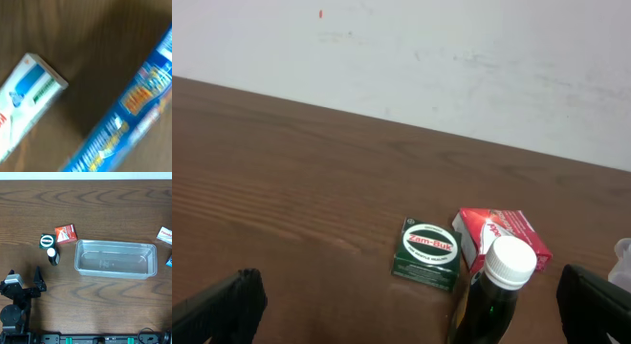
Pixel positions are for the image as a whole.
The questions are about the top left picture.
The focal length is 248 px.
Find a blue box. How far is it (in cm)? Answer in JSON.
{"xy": [145, 100], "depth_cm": 15.3}
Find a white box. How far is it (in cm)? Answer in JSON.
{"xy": [17, 107], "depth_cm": 26.0}
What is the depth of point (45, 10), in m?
0.29
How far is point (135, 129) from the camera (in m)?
0.15
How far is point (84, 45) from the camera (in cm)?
27.6
